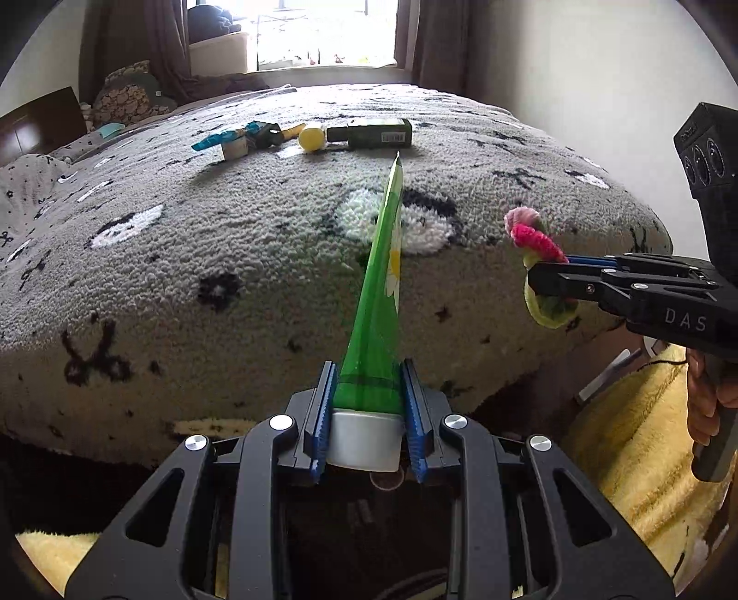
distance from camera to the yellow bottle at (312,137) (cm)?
29.1 centimetres or so.
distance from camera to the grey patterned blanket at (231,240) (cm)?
17.6 centimetres or so.
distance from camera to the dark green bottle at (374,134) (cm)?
30.3 centimetres or so.
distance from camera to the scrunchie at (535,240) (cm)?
13.7 centimetres or so.
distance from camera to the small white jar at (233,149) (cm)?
29.4 centimetres or so.
